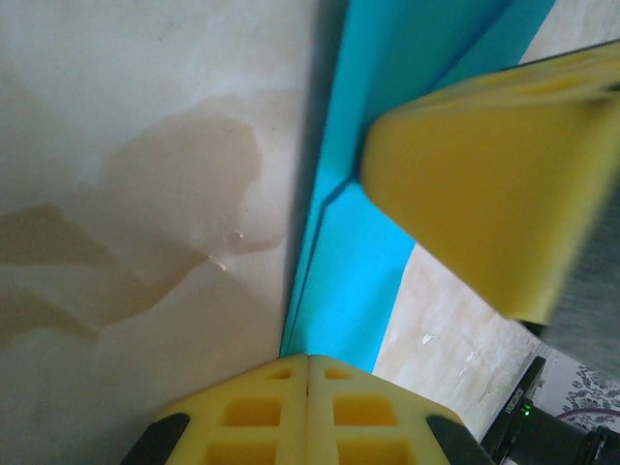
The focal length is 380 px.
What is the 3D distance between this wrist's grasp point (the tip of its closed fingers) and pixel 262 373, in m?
0.02

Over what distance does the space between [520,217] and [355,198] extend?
1.44 inches

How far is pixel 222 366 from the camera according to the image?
7.5 cm

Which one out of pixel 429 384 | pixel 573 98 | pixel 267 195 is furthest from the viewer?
pixel 429 384

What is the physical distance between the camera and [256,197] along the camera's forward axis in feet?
0.22

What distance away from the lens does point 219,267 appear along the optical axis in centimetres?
6.7

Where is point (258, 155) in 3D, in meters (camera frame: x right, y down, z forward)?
(-0.008, -0.014, 0.065)

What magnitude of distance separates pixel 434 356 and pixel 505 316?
0.12m

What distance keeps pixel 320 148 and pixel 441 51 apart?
0.04 meters

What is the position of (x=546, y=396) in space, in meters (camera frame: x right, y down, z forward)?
(0.436, 0.289, 0.676)

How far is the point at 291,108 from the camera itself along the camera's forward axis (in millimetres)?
67

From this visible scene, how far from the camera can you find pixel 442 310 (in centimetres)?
15.7

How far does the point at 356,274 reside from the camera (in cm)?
9.6

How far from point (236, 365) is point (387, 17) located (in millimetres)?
72

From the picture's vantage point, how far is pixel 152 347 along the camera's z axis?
6.2 centimetres

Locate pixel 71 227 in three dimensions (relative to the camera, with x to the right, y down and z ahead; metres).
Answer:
(-0.029, -0.001, 0.048)

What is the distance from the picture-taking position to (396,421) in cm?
6.4

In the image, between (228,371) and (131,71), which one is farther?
(228,371)

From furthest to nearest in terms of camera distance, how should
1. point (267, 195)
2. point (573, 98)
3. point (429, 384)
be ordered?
1. point (429, 384)
2. point (267, 195)
3. point (573, 98)

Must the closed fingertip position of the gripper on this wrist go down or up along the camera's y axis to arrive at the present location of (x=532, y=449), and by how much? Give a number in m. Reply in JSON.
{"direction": "down", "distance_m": 0.177}

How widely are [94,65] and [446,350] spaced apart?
17.9 cm

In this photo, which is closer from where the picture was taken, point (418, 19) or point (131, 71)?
point (131, 71)

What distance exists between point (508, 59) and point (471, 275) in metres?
0.08

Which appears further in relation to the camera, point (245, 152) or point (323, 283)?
point (323, 283)

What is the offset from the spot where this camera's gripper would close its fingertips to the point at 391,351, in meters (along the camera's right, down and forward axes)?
(0.030, 0.006, 0.039)

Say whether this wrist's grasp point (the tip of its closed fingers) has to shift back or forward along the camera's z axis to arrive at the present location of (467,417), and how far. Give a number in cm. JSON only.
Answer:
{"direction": "forward", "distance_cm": 17.2}

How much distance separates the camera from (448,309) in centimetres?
16.1
